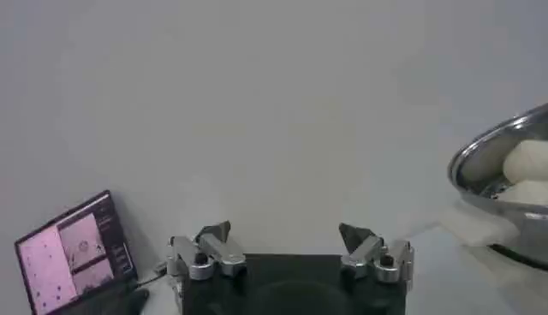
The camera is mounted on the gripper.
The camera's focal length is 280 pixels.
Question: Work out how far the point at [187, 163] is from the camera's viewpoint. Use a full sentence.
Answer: The distance from the camera to the point at [187, 163] is 739 mm.

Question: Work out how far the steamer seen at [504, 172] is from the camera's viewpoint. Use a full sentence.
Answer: The distance from the camera to the steamer seen at [504, 172] is 411 mm.

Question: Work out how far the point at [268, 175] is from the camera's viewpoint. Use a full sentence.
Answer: The distance from the camera to the point at [268, 175] is 704 mm.

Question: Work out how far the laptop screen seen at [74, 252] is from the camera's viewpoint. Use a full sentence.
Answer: The distance from the camera to the laptop screen seen at [74, 252] is 811 mm.

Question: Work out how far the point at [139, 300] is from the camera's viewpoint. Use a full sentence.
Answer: The distance from the camera to the point at [139, 300] is 567 mm.

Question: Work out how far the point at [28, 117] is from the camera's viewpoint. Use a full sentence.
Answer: The distance from the camera to the point at [28, 117] is 807 mm.

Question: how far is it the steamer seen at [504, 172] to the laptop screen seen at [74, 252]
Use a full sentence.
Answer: The actual distance between the steamer seen at [504, 172] and the laptop screen seen at [74, 252] is close to 1029 mm.

